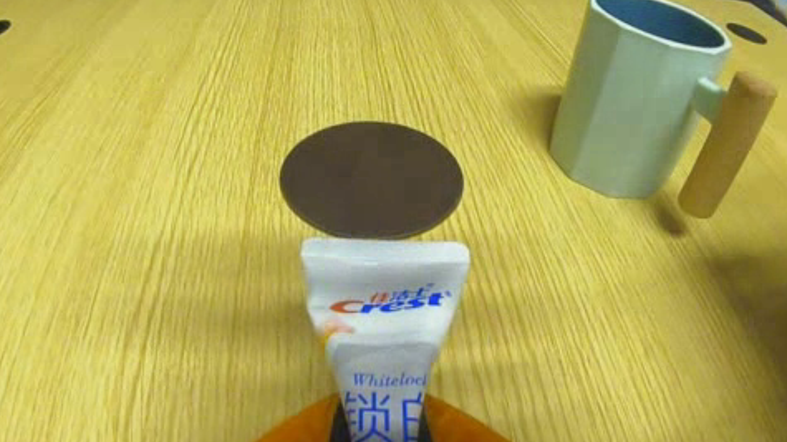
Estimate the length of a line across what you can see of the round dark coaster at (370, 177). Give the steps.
Real size ~ 8.9 cm
Edge pixels: (280, 180), (463, 180)
Size in the image = 463 - 280 = 183 px
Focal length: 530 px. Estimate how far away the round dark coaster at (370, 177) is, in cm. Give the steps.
Depth = focal length * real size / size in the image = 530 * 8.9 / 183 = 25.8 cm
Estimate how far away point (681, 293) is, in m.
0.207
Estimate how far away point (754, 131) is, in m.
0.188
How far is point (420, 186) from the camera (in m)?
0.254
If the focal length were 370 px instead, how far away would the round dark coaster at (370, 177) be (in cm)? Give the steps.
Depth = focal length * real size / size in the image = 370 * 8.9 / 183 = 18.0 cm
